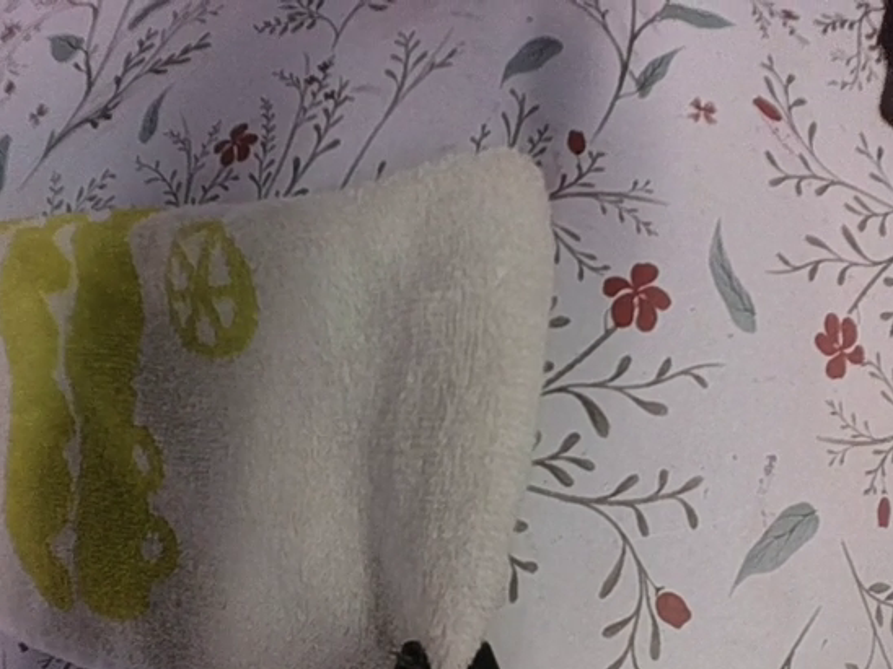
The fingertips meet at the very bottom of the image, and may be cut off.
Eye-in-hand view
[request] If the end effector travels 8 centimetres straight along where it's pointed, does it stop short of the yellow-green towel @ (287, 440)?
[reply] No.
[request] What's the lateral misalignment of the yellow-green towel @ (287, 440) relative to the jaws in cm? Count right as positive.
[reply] -3.3
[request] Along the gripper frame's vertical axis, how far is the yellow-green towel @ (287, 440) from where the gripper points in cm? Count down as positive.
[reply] -2.8
